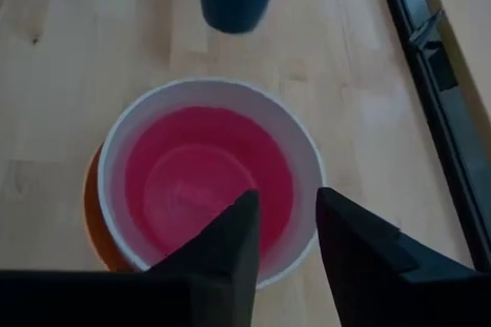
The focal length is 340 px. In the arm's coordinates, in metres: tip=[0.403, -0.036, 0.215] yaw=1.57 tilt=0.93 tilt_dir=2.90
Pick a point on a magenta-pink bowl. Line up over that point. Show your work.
Magenta-pink bowl: pixel (199, 180)
Spot straight below the gripper: (191, 289)
Error right in the image: about -0.007 m, after correcting for the viewing angle (in raw pixels, the point is right of the landing spot)
Error up in the image: about 0.078 m
Image right, in the arm's axes = (cos(yaw), sin(yaw)) = (cos(1.57), sin(1.57)) = (0.001, 1.000)
Image up, in the arm's axes = (-sin(yaw), cos(yaw)) = (-1.000, 0.001)
Move = error right * image right + error up * image up = -0.007 * (0.001, 1.000) + 0.078 * (-1.000, 0.001) = (-0.078, -0.007) m
Goal = tip + move = (0.403, -0.036) + (-0.078, -0.007) = (0.325, -0.043) m
Distance to move = sqrt((-0.078)^2 + (-0.007)^2) = 0.078 m
Lined up already (within 0.02 m)? 0.078 >= 0.02, so no
